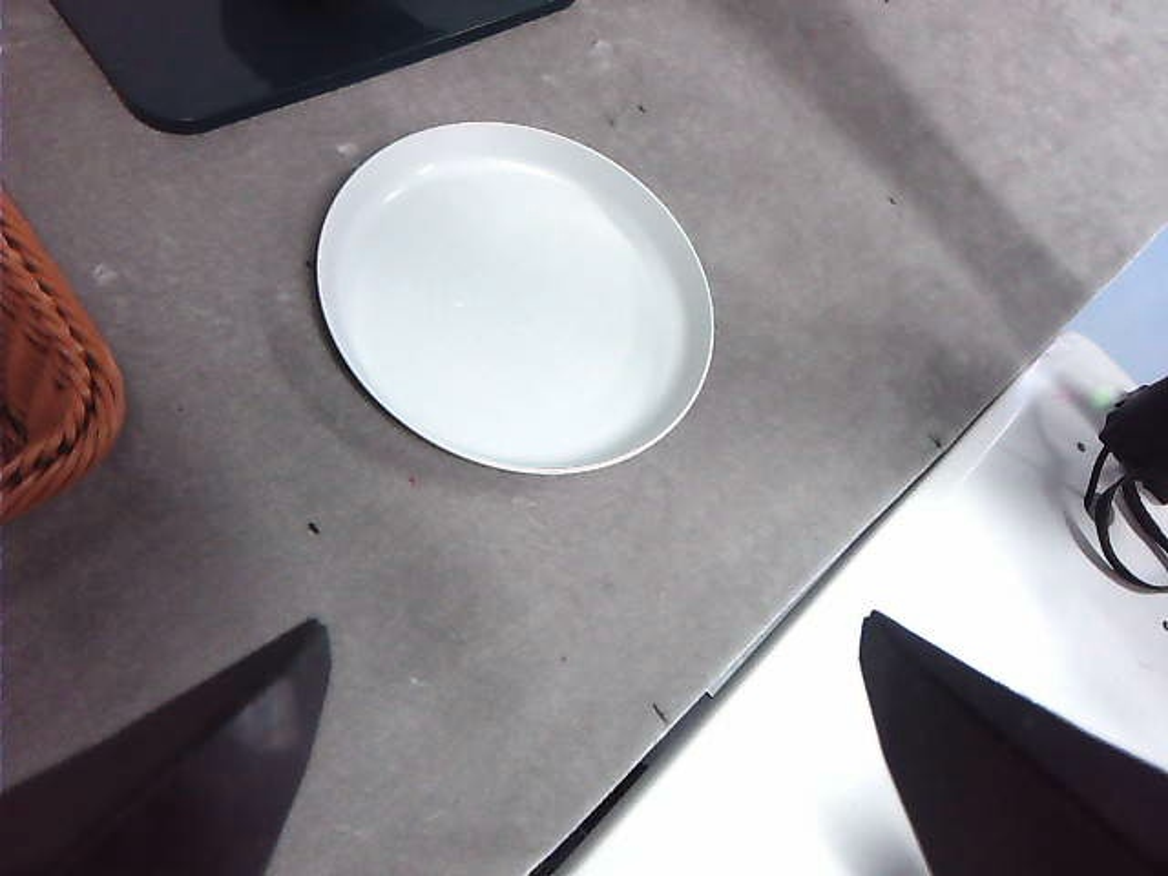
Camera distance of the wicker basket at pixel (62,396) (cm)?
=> Around 26.0 centimeters
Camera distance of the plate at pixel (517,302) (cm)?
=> Around 39.2 centimeters
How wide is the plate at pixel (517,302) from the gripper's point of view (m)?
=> Around 0.186 meters
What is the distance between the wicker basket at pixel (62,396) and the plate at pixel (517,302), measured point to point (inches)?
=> Around 7.5 inches
